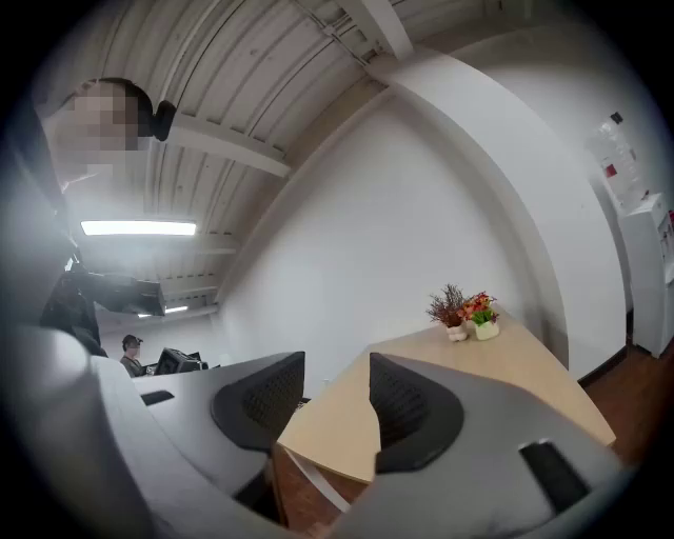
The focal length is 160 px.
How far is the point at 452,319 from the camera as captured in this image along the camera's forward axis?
64.1cm

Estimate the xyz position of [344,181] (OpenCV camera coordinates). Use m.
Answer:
(0.061, -0.831, 1.366)

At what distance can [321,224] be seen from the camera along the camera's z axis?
1.543 metres

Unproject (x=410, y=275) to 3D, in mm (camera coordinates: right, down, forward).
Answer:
(521, 32, 1097)

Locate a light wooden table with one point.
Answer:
(527, 363)

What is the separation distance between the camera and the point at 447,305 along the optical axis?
650 mm

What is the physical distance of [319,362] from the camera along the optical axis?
5.441ft

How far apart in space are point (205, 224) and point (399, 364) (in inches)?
115.83

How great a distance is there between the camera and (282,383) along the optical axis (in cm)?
7.6

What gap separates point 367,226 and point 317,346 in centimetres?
135.1

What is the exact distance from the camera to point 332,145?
1410 mm

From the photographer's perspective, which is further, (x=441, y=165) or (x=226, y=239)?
(x=226, y=239)

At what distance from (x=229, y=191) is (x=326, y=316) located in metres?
2.068

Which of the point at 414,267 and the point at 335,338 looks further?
the point at 335,338

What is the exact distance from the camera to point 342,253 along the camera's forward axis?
1.420 meters

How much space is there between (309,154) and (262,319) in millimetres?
2347

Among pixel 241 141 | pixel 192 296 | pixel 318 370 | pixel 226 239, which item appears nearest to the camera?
pixel 241 141

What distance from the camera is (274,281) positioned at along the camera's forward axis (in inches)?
80.78
